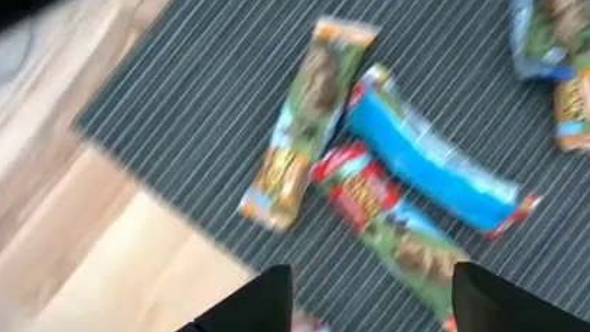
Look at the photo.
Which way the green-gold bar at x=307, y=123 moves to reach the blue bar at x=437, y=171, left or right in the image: right.
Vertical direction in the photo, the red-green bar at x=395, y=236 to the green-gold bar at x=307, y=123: up.
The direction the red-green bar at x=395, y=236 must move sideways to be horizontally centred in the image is left.
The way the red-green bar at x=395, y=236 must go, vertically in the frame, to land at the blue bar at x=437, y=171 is up.
